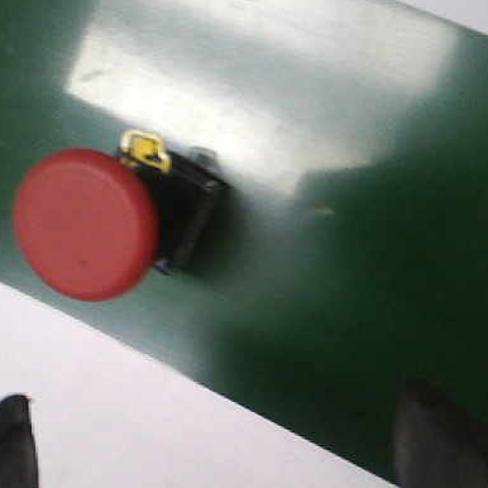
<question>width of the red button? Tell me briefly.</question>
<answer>About 1.7 inches, judging by the image.</answer>
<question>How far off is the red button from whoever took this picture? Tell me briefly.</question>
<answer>Looks like 6.8 inches.</answer>
